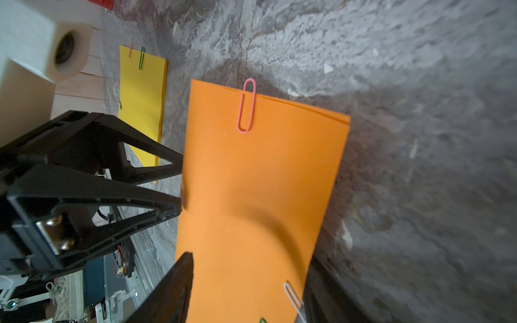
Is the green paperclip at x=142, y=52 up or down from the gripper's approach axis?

Up.

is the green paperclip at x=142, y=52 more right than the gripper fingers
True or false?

False.

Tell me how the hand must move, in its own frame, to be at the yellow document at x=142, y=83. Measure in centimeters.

15.1 cm to the left; 6.3 cm up; 20.8 cm forward.

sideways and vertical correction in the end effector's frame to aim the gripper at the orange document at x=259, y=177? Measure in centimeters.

0.5 cm to the right; 3.4 cm up.

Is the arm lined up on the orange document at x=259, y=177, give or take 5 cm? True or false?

True.

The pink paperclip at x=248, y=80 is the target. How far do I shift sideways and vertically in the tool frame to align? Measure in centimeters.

0.1 cm to the left; 7.9 cm up.

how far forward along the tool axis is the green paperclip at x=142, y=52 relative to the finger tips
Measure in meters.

0.219 m.

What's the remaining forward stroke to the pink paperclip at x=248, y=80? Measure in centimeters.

5.8 cm.

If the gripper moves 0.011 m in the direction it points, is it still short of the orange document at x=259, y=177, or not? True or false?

True.

